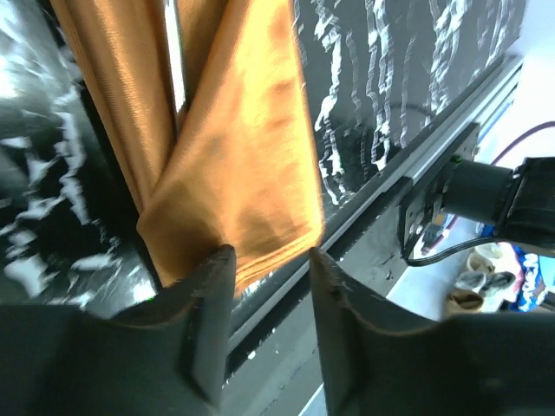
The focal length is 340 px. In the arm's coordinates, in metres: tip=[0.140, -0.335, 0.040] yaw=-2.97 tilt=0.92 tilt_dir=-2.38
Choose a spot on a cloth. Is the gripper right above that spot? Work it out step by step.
Cloth: pixel (236, 182)
Where the gripper would land: (257, 246)
Offset right in the image ≈ -0.009 m
Offset up in the image ≈ 0.033 m
Image right, in the arm's axes = (cos(yaw), sin(yaw)) = (cos(-2.97), sin(-2.97)) = (-0.985, -0.171)
Image up, in the arm's axes = (-sin(yaw), cos(yaw)) = (0.171, -0.985)
Move = offset right × image right + offset up × image up = -0.009 × (-0.985, -0.171) + 0.033 × (0.171, -0.985) = (0.015, -0.031) m
Goal = tip + move = (0.140, -0.335) + (0.015, -0.031) = (0.155, -0.366) m
Length of the move = √(0.015² + (-0.031)²) = 0.034 m
Lined up (within 0.02 m)? 0.034 ≥ 0.02, so no
